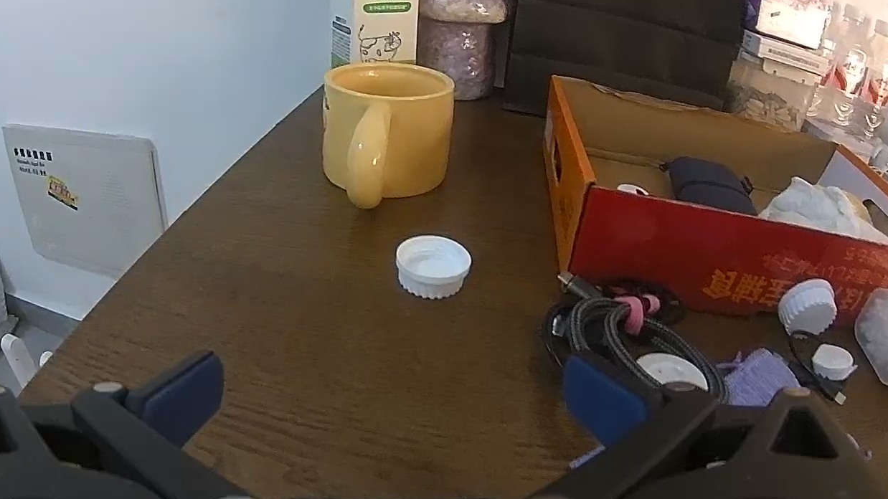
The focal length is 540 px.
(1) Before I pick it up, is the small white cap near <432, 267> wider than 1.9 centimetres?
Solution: yes
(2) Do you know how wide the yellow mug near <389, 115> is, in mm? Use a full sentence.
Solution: Width-wise, the yellow mug near <389, 115> comes in at 92 millimetres.
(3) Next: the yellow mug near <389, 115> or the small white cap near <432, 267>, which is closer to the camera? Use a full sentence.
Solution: Measured from the camera, the closer of the yellow mug near <389, 115> and the small white cap near <432, 267> is the small white cap.
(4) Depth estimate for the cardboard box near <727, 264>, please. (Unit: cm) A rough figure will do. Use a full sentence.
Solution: From where the picture was taken, the cardboard box near <727, 264> is about 27 centimetres away.
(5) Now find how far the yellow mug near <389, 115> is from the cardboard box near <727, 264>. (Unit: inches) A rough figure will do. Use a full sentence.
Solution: The cardboard box near <727, 264> and the yellow mug near <389, 115> sit about 9 inches from each other.
